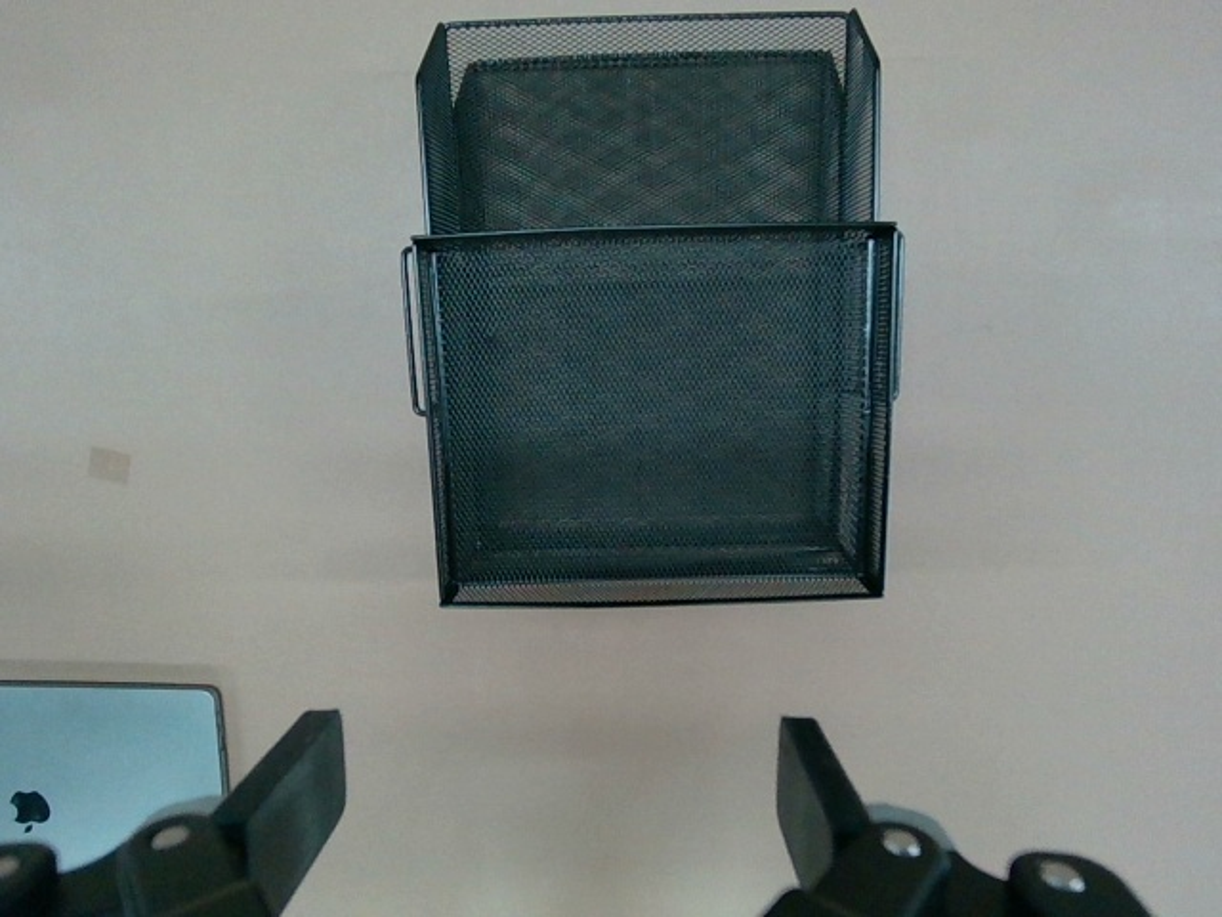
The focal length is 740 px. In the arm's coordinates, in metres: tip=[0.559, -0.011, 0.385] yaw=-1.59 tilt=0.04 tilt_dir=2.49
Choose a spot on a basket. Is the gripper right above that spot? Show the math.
Basket: pixel (617, 438)
Spot straight below the gripper: (607, 465)
Offset right in the picture ≈ 0.008 m
Offset up in the picture ≈ 0.021 m
Picture right, in the arm's axes = (cos(yaw), sin(yaw)) = (cos(-1.59), sin(-1.59)) = (-0.019, -1.000)
Picture up, in the arm's axes = (-sin(yaw), cos(yaw)) = (1.000, -0.019)
Move = offset right × picture right + offset up × picture up = 0.008 × (-0.019, -1.000) + 0.021 × (1.000, -0.019) = (0.021, -0.008) m
Target = tip + move = (0.559, -0.011) + (0.021, -0.008) = (0.580, -0.019) m
Length of the move = √(0.021² + (-0.008)²) = 0.022 m
Lined up (within 0.02 m)? 0.022 ≥ 0.02, so no
